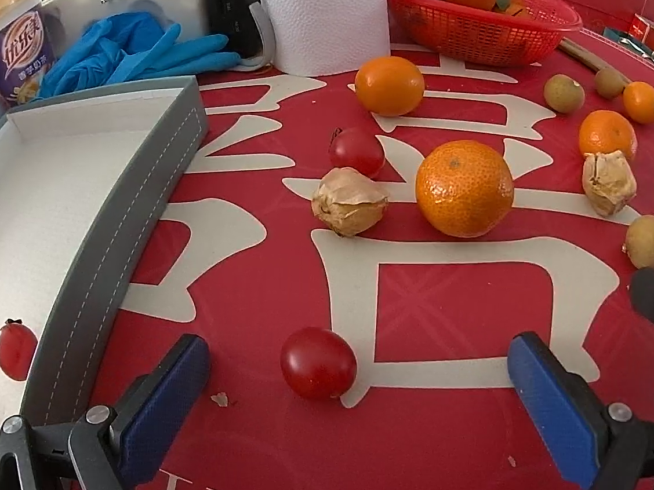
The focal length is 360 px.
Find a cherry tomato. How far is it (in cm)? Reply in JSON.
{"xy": [316, 360], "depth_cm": 9.4}
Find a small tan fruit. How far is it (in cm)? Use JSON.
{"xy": [564, 93], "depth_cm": 18.2}
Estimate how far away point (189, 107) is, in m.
0.15
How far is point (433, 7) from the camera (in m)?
0.18
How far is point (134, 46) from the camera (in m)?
0.20
